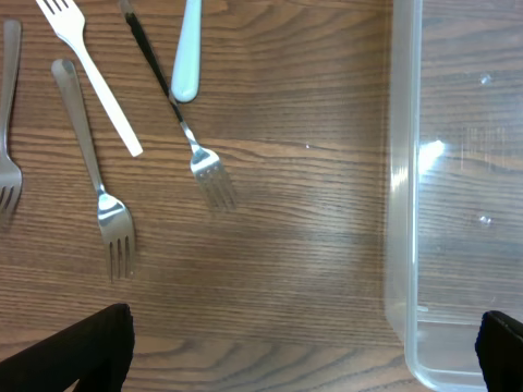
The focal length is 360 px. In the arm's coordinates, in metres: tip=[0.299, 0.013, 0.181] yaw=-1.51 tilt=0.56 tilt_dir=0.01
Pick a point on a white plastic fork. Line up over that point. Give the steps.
White plastic fork: pixel (68, 17)
Spot straight below the gripper: (298, 264)
Gap right in the image ~ -0.196 m
Gap up in the image ~ 0.203 m
Image right, in the arm's axes = (cos(yaw), sin(yaw)) = (cos(-1.51), sin(-1.51)) = (0.061, -0.998)
Image up, in the arm's axes = (-sin(yaw), cos(yaw)) = (0.998, 0.061)
Move = gap right * image right + gap up * image up = -0.196 * (0.061, -0.998) + 0.203 * (0.998, 0.061) = (0.191, 0.208) m
Target = tip + move = (0.299, 0.013) + (0.191, 0.208) = (0.490, 0.221) m
Length of the move = sqrt(0.191**2 + 0.208**2) = 0.282 m
Lined up to begin with (within 0.02 m)? 0.282 >= 0.02, so no
